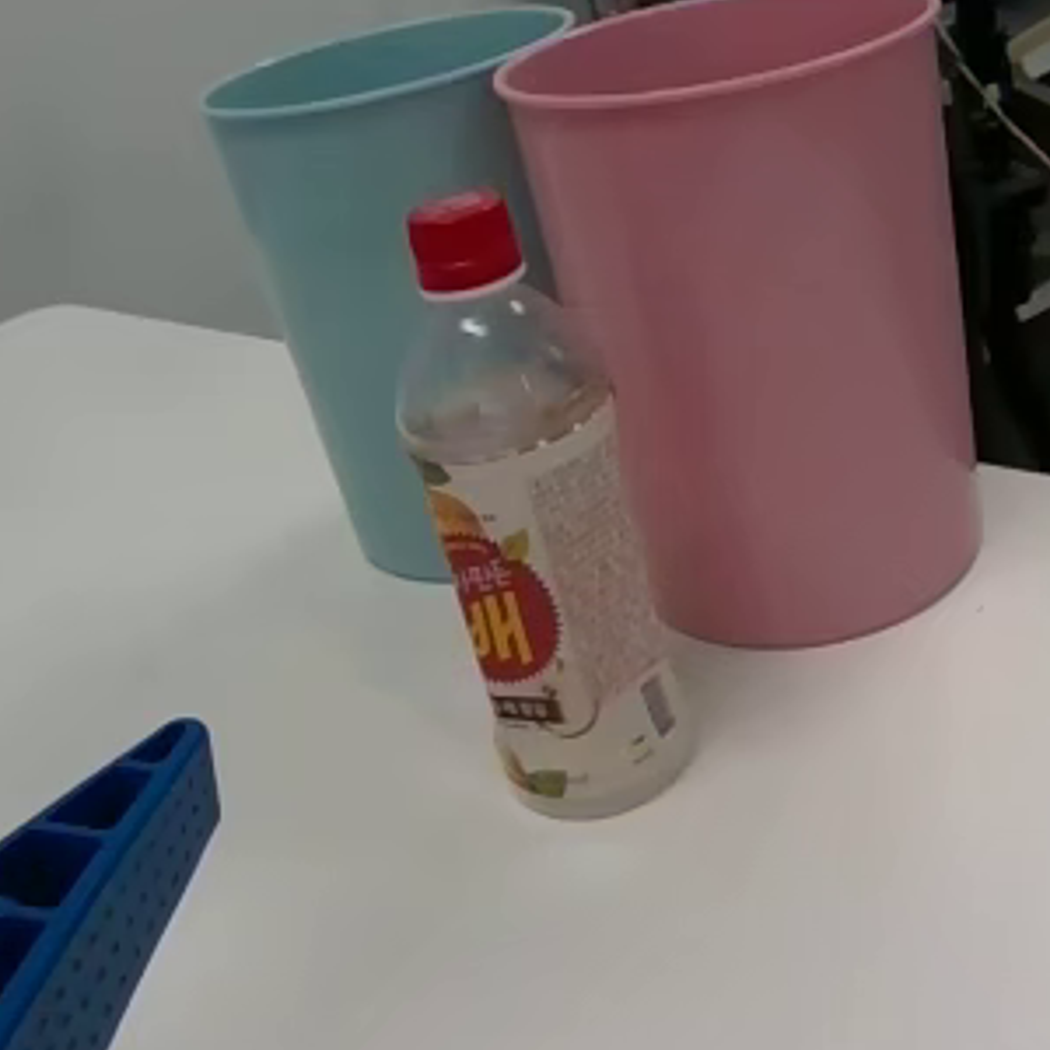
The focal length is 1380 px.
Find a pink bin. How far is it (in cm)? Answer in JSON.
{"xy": [764, 243], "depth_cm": 45.4}
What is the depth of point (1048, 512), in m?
0.579
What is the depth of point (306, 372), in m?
0.594
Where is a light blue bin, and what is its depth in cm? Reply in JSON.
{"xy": [330, 162], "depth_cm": 52.8}
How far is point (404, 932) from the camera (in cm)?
42.7
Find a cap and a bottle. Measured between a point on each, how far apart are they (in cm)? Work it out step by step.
Cap: at (467, 243), depth ≈ 40.1 cm
Bottle: at (512, 435), depth ≈ 40.7 cm
Difference in the image plane ≈ 5.8 cm
Depth difference = 40.7 - 40.1 = 0.6 cm
Total distance = √(difference in the image plane² + depth difference²) = √(5.8² + 0.6²) = 5.8 cm
